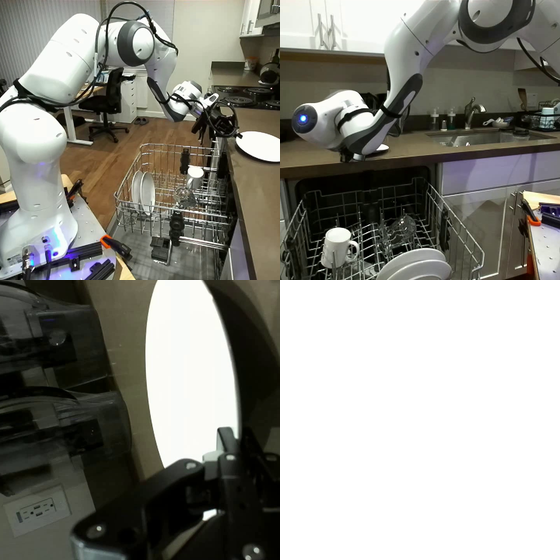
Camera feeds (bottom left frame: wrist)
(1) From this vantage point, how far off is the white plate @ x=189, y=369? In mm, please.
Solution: 228 mm
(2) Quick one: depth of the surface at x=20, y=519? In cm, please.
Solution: 68.3 cm
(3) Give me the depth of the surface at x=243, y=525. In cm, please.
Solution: 7.5 cm
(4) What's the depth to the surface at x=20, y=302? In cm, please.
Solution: 54.0 cm
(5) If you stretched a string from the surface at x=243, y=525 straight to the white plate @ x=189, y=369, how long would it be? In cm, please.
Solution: 16.9 cm
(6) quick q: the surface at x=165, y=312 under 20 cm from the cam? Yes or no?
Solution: No
